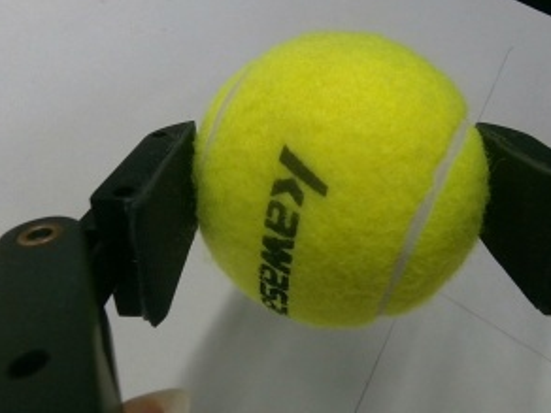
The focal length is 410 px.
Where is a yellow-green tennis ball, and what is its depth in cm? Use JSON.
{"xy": [342, 166], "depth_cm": 7.6}
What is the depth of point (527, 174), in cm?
8.6
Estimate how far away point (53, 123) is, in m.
0.180
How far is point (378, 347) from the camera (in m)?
0.154
